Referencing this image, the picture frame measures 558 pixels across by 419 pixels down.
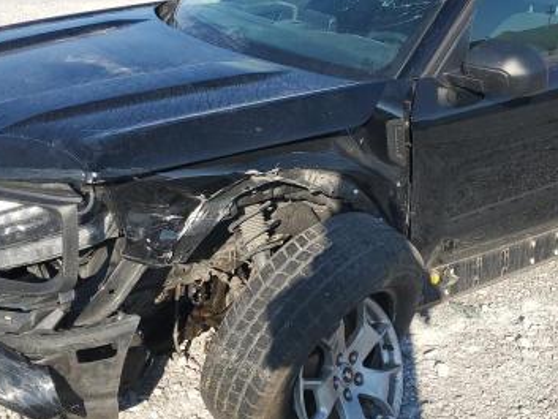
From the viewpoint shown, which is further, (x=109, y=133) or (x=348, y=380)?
(x=348, y=380)

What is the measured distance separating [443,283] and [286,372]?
97cm

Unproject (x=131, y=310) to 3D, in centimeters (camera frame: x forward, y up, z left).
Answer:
(262, -32, 47)

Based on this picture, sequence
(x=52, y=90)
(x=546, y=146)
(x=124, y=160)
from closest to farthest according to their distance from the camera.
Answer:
(x=124, y=160), (x=52, y=90), (x=546, y=146)

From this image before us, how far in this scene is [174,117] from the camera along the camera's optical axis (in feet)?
8.32

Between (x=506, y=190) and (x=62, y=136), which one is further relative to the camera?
(x=506, y=190)

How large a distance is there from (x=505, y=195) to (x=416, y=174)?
21.9 inches

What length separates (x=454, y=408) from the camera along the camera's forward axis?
3.20 metres

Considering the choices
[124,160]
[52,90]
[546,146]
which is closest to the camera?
[124,160]

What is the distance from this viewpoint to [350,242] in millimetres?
2745

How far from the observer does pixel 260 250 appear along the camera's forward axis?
2.85 meters

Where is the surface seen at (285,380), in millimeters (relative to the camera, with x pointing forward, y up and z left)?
(2624, -552, -23)

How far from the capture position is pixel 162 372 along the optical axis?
343cm

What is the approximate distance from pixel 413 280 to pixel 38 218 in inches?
51.9

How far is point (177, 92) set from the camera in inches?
108

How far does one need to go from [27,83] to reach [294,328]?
1.31 m

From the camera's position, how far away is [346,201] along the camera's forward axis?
286 cm

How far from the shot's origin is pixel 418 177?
9.77 feet

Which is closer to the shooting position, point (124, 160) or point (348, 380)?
point (124, 160)

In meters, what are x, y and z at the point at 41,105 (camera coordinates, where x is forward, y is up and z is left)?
(2.68, 0.35, 0.78)

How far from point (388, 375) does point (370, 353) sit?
0.10 m

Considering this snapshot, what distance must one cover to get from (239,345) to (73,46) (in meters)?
1.55

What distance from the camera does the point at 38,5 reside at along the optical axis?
61.8 feet
